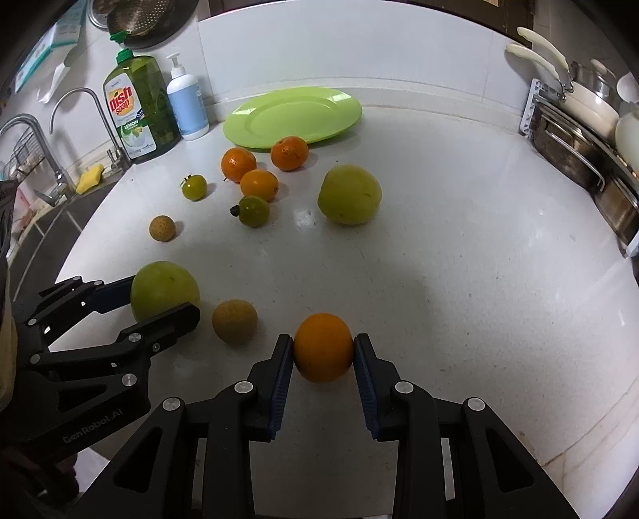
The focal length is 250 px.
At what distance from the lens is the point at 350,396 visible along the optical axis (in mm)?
128

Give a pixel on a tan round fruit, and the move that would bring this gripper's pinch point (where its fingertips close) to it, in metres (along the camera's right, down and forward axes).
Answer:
(235, 321), offset (-0.052, -0.009, 0.007)

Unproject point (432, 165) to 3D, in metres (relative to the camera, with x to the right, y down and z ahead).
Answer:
(0.137, -0.136, 0.264)

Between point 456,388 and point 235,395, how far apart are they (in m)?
0.13

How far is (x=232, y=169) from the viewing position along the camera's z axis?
0.23 m

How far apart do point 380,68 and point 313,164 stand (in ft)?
1.02

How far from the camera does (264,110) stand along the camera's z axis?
356mm

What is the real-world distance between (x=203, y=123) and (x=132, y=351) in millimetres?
445

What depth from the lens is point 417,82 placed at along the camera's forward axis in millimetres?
364

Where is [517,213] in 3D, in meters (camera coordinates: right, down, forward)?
(0.225, -0.070, 0.212)

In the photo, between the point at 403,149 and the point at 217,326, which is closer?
the point at 217,326

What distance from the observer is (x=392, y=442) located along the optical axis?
0.359ft

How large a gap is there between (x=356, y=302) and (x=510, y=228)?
0.619ft

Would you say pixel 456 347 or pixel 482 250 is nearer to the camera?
pixel 456 347

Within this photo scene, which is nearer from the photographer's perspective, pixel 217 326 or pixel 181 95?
pixel 217 326

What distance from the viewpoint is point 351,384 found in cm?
13.2

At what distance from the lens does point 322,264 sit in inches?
7.19

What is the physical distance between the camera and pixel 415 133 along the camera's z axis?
0.33 metres

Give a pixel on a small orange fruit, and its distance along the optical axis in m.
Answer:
[323,346], 0.108 m
